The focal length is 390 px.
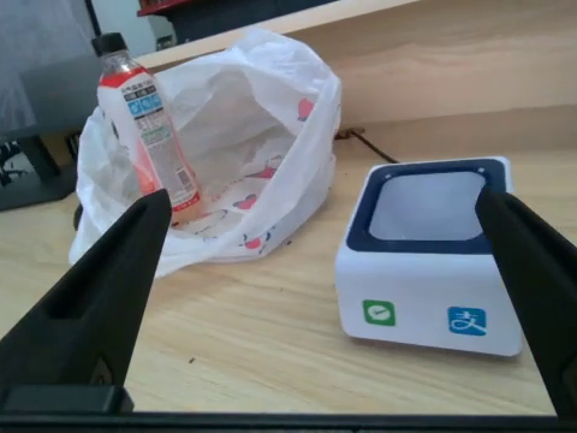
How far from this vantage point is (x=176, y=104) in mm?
515

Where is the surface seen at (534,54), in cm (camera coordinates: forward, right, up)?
(47.7, 30.3, 20.0)

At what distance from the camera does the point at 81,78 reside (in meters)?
0.68

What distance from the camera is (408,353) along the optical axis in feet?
0.79

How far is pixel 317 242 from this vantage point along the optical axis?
37.1 centimetres

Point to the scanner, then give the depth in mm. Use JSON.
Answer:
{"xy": [432, 259], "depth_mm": 212}

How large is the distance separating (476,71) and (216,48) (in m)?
0.36

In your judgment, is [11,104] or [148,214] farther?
[11,104]

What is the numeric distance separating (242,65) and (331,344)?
32.2cm

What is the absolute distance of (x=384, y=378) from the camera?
0.23 metres

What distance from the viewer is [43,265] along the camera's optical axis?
500mm

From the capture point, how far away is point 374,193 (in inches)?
10.96

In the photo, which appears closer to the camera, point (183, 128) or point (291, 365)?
point (291, 365)

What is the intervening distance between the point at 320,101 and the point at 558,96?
13.15 inches

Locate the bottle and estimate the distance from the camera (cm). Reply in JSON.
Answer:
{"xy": [149, 132], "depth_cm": 42.9}

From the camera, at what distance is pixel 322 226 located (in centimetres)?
39.2

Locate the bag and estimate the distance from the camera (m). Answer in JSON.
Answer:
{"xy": [262, 156], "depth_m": 0.596}

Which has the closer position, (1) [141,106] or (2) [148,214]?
(2) [148,214]

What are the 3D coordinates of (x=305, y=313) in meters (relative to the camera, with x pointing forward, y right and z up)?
(0.296, 0.013, -0.073)
